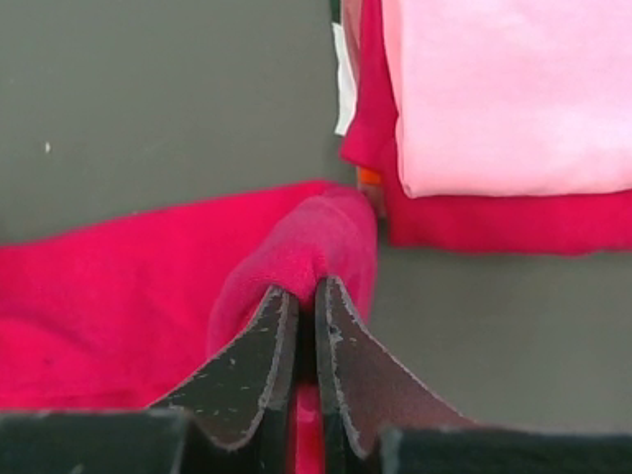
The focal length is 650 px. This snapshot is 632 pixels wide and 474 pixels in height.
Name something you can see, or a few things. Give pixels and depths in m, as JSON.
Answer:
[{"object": "light pink t-shirt", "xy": [588, 30], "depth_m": 0.324}]

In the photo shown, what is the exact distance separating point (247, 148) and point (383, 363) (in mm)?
348

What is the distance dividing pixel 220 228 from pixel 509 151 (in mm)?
191

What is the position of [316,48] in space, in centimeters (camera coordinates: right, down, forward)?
(0.0, -13.3, 44.8)

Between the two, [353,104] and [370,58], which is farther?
[353,104]

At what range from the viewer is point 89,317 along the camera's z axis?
39.6 centimetres

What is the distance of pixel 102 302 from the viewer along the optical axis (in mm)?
399

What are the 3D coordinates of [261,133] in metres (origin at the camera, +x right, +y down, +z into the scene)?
(-0.037, -0.070, 0.432)

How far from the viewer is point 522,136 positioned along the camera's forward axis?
1.004 ft

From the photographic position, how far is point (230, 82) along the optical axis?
0.442 meters

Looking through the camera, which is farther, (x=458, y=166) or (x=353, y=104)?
(x=353, y=104)

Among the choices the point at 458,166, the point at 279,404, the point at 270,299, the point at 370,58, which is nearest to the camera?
the point at 279,404

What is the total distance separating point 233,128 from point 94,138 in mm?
94

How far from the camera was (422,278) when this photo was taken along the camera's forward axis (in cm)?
40.7

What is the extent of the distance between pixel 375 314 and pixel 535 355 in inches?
3.99

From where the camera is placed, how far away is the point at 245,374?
90 millimetres

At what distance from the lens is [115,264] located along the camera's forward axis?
0.407m

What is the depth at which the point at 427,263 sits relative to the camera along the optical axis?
41.0 centimetres
